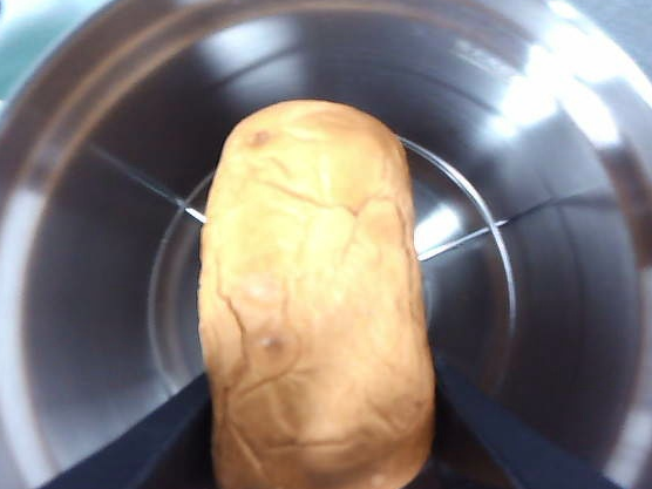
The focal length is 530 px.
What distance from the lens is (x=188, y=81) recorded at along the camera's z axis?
13.4cm

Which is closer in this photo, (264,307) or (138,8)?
(264,307)

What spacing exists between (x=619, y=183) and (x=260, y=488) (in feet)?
0.328

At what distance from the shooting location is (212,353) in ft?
0.312

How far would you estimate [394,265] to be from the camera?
0.328 ft

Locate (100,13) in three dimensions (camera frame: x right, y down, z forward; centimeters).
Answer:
(-4.8, -4.9, 11.4)

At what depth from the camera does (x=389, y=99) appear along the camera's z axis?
145 millimetres

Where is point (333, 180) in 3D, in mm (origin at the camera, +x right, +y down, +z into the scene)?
(1, -12, 101)

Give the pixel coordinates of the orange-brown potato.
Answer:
[316,313]

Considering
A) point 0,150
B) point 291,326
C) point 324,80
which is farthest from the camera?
point 324,80

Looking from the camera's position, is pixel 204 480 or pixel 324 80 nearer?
pixel 204 480

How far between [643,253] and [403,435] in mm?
70

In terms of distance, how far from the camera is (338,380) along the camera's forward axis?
0.295 ft

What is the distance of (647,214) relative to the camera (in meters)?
0.117

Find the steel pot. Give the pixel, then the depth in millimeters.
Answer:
[59,325], 130 millimeters

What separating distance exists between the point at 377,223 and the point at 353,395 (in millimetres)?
32

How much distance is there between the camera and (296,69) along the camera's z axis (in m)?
0.139

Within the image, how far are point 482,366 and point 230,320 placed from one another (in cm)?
9.2

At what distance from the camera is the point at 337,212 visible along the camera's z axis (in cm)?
9.8
